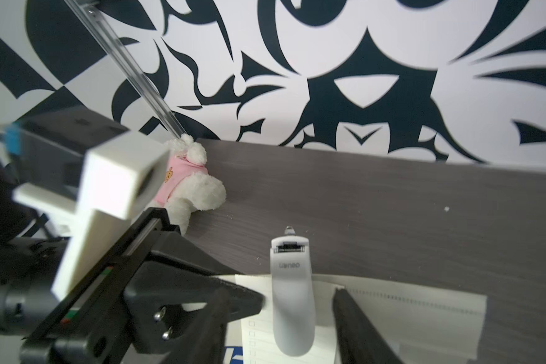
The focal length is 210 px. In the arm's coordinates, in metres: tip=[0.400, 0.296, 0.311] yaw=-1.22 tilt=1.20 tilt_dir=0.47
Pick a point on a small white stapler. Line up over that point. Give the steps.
Small white stapler: at (295, 316)
Going straight down, the gripper lands at: (299, 307)
Gap right in the image ≈ -0.003 m
Gap up in the image ≈ -0.003 m
Image right, in the arm's axes = (cos(yaw), sin(yaw)) = (cos(-1.22), sin(-1.22)) = (0.344, -0.939)
Image up, in the arm's axes = (-sin(yaw), cos(yaw)) = (0.939, 0.344)
Move = gap right × image right + gap up × image up = -0.003 × (0.344, -0.939) + (-0.003) × (0.939, 0.344) = (-0.004, 0.002) m
Goal = tip + move = (0.400, 0.296) + (-0.004, 0.002) = (0.396, 0.298) m
Distance to move = √((-0.004)² + 0.002²) = 0.004 m
Already lined up (within 0.02 m)? 0.004 < 0.02, so yes
